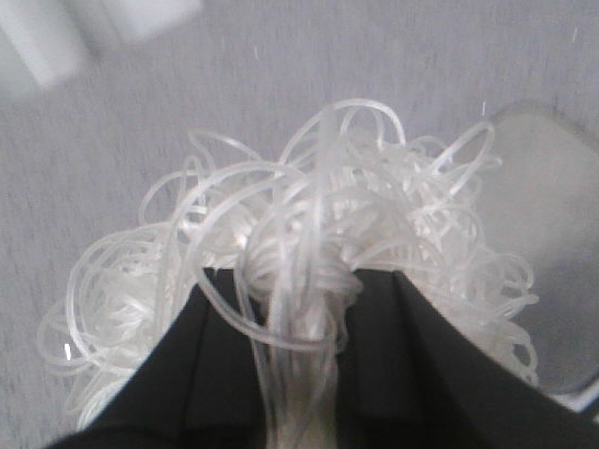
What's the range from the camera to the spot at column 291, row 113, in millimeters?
432 mm
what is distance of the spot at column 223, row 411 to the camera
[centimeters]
7.5 cm
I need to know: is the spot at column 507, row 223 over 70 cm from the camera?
no
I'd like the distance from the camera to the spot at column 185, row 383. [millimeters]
79 mm
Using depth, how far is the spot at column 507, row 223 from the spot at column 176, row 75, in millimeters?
323 mm
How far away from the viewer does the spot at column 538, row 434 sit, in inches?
2.6 in
